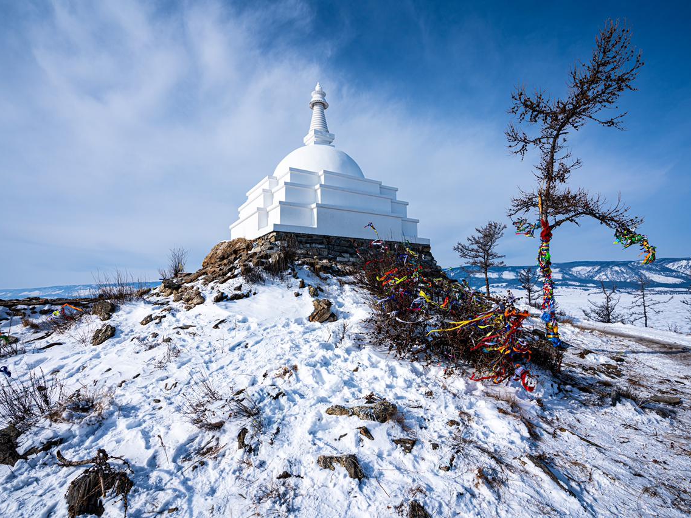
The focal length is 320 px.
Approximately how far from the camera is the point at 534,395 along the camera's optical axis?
4656mm

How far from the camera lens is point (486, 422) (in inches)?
154

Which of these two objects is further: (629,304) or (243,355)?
(629,304)

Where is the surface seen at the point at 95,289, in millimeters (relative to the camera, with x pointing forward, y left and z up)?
(9390, 7281, -902)

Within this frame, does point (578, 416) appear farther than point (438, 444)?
Yes

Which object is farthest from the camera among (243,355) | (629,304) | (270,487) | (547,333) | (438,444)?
(629,304)

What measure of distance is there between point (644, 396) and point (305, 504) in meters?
5.84

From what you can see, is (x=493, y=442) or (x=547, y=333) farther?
(x=547, y=333)

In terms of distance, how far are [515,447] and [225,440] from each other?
319cm

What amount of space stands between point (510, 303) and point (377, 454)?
133 inches

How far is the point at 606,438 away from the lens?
3.89m

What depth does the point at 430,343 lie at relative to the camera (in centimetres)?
538

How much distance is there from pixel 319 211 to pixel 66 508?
1059 cm

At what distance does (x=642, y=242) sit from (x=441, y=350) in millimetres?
5376

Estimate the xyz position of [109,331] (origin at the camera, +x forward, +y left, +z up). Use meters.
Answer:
(6.37, 4.68, -1.43)

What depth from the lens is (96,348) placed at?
19.6ft

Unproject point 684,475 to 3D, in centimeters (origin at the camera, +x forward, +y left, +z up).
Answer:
(326, -349, -223)

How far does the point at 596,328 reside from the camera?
10676mm

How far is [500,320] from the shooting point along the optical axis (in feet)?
15.5

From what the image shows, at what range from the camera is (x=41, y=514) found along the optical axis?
2.72 m

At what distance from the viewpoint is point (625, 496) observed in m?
2.91

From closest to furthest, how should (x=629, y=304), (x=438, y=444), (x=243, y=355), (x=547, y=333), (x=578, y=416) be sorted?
1. (x=438, y=444)
2. (x=578, y=416)
3. (x=243, y=355)
4. (x=547, y=333)
5. (x=629, y=304)

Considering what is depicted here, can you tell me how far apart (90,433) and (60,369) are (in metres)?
2.48
